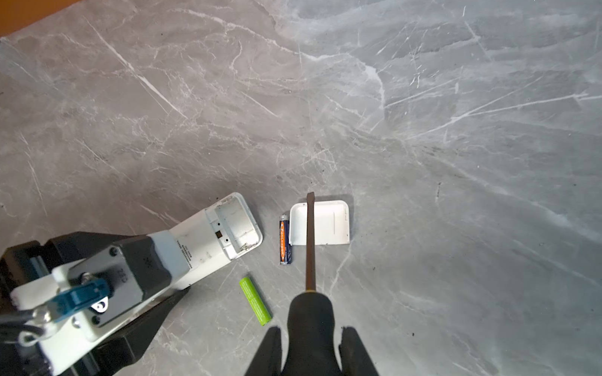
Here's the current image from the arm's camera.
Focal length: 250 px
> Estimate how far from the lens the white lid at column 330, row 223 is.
The white lid at column 330, row 223 lies at roughly 226 mm from the camera.
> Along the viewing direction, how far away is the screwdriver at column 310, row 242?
The camera depth at the screwdriver at column 310, row 242 is 146 mm.
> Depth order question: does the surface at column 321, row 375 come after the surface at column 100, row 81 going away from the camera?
No
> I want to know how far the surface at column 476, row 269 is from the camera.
The z-distance from the camera to the surface at column 476, row 269 is 186 mm.
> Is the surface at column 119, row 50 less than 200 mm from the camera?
No
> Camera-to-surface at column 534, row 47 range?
The surface at column 534, row 47 is at a depth of 219 mm.
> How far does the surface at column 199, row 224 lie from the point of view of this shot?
The estimated depth of the surface at column 199, row 224 from the camera is 251 mm.
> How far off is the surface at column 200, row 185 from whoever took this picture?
The camera sees the surface at column 200, row 185 at a depth of 292 mm.
